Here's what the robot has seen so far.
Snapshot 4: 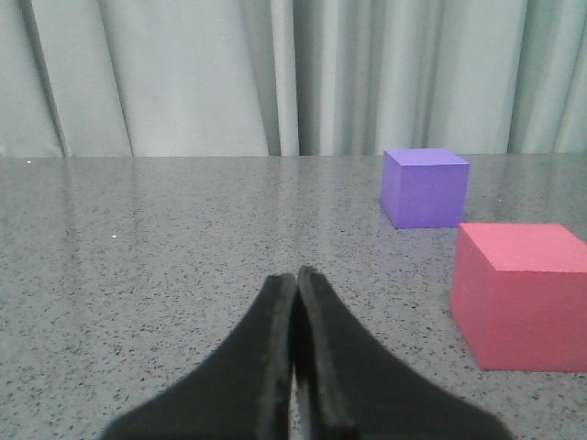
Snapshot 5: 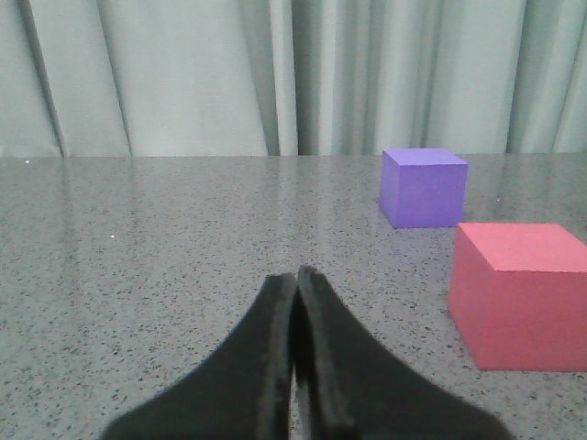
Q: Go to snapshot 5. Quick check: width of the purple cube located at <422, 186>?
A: That'd be about 7.9 cm.
